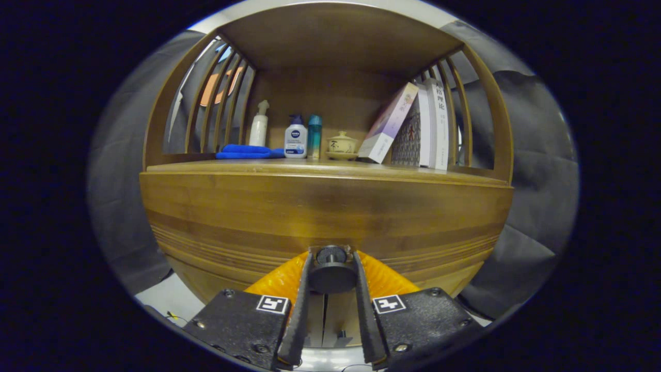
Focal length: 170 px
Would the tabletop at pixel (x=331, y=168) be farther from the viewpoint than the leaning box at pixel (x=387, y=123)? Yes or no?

No

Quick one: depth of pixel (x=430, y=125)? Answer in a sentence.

The z-distance from the camera to pixel (x=430, y=125) is 31.0 cm.

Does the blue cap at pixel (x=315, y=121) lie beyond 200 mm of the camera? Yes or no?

Yes

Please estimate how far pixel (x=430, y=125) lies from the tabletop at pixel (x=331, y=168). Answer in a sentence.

The distance from pixel (x=430, y=125) to the tabletop at pixel (x=331, y=168) is 32.2 cm.

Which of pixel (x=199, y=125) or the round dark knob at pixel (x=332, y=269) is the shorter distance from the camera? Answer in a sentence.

In the comparison between pixel (x=199, y=125) and the round dark knob at pixel (x=332, y=269), the closer to the camera is the round dark knob at pixel (x=332, y=269).

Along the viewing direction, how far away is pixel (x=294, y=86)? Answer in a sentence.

From the lens, pixel (x=294, y=86) is about 41.2 cm away.

